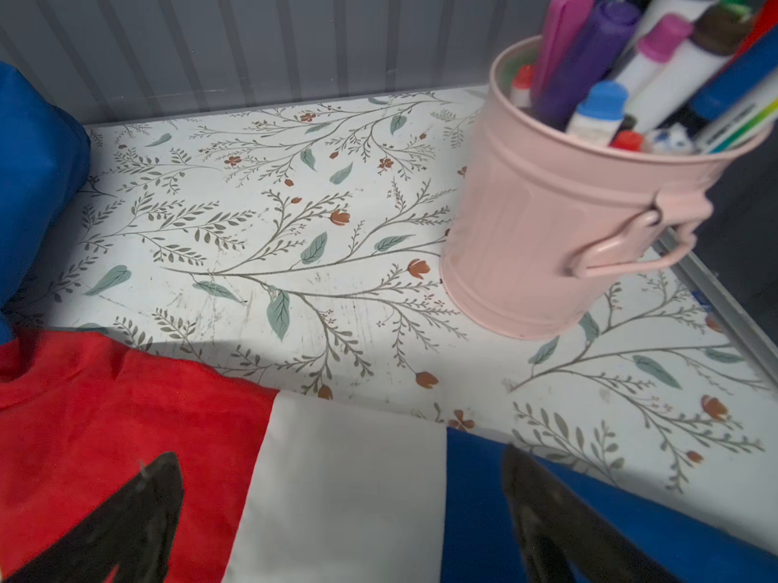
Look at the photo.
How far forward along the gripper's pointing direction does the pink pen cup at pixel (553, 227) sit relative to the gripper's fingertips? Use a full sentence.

In the gripper's forward direction, the gap from the tips to the pink pen cup at pixel (553, 227) measures 0.073 meters.

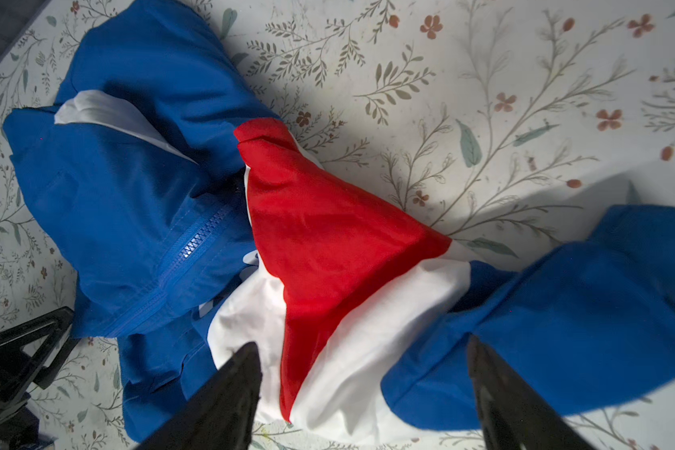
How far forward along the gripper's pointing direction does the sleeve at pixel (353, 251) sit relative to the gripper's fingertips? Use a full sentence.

In the gripper's forward direction, the gap from the tips to the sleeve at pixel (353, 251) measures 0.094 meters.

